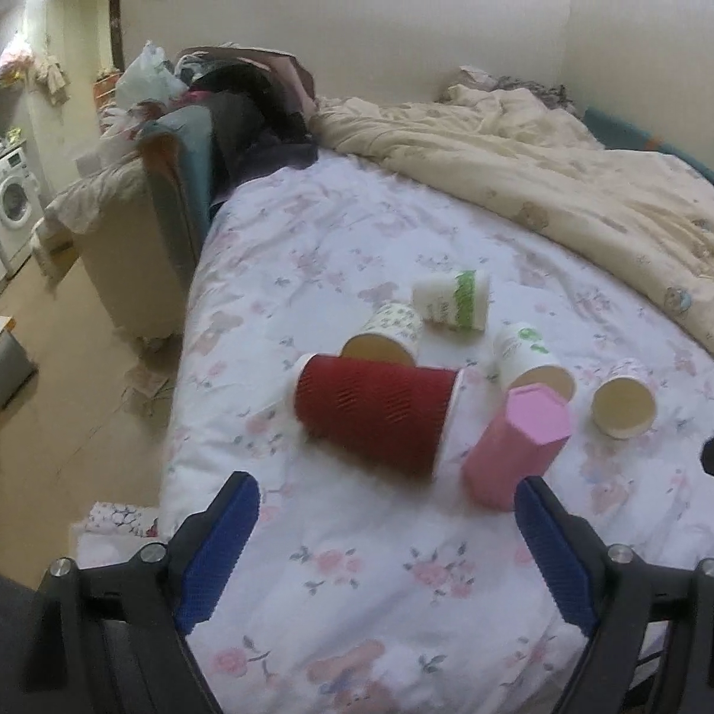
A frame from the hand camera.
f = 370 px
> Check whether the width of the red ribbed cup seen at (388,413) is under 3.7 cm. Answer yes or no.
No
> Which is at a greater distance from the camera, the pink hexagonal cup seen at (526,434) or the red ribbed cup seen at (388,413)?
The red ribbed cup
